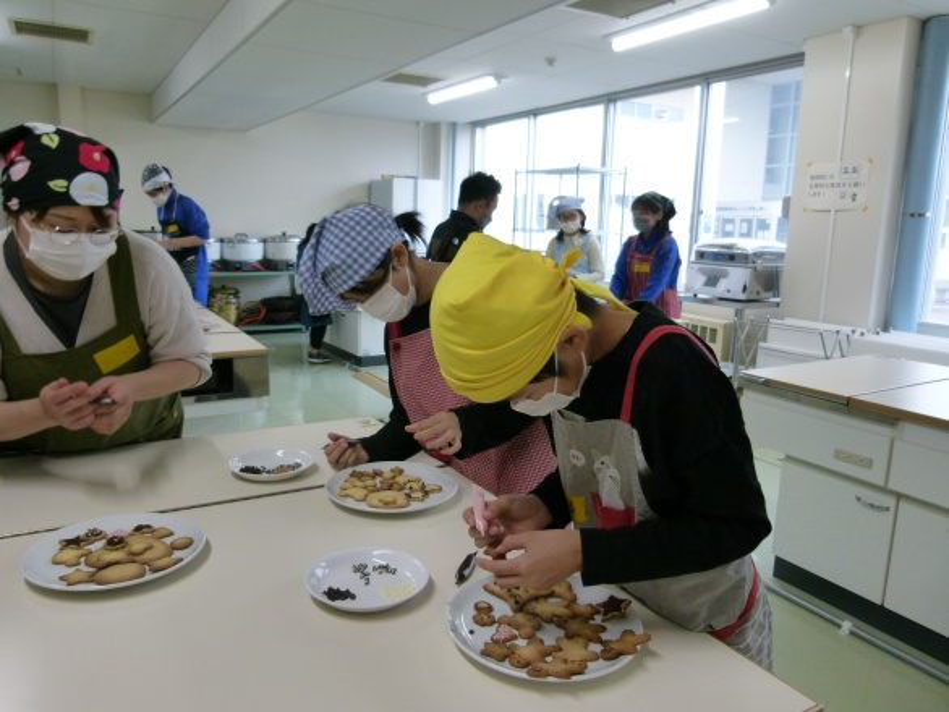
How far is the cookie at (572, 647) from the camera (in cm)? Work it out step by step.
Edge pixels: (551, 654), (599, 657)
Actual span ≈ 6.4 cm
Span in the image = √((599 - 551)² + (657 - 654)²) = 48 px
Focal length ≈ 680 px
Distance = focal length · actual span / span in the image = 680 · 6.4 / 48 = 90.7 cm
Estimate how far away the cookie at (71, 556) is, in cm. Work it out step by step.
Edge pixels: (52, 562), (90, 552)
Actual span ≈ 6.6 cm
Span in the image = √((90 - 52)² + (562 - 552)²) = 39 px
Distance = focal length · actual span / span in the image = 680 · 6.6 / 39 = 115.1 cm
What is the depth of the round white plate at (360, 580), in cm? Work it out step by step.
Edge pixels: (305, 580), (429, 580)
Actual span ≈ 20.0 cm
Span in the image = 429 - 305 = 124 px
Distance = focal length · actual span / span in the image = 680 · 20.0 / 124 = 109.7 cm
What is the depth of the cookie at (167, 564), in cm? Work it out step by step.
Edge pixels: (148, 568), (182, 558)
Actual span ≈ 5.8 cm
Span in the image = √((182 - 148)² + (568 - 558)²) = 35 px
Distance = focal length · actual span / span in the image = 680 · 5.8 / 35 = 112.7 cm
